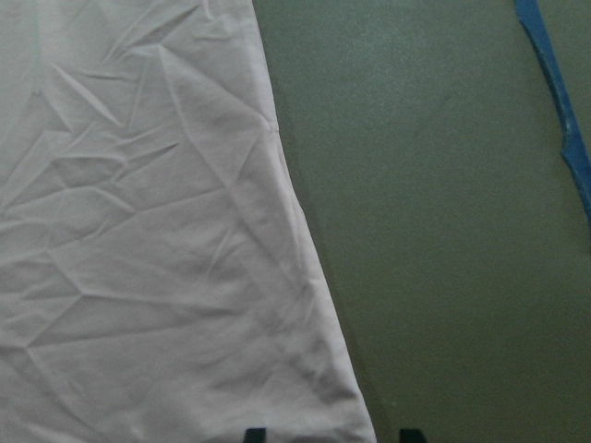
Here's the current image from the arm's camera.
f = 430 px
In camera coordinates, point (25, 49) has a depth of 0.222 m.
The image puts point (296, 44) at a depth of 0.203 m.
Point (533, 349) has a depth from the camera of 0.157 m.
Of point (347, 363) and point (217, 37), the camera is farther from point (217, 37).
